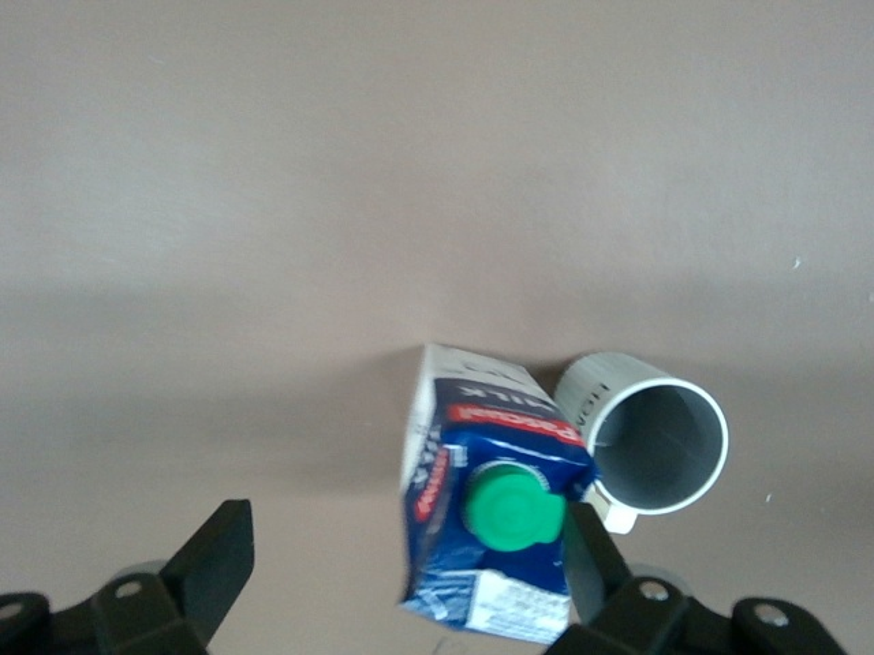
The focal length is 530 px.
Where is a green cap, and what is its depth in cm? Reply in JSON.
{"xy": [511, 512], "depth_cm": 19.4}
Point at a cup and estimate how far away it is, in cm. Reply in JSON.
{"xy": [653, 430], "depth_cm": 37.7}
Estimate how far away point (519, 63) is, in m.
0.357
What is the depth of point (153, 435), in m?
0.392
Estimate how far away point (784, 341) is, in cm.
39.6
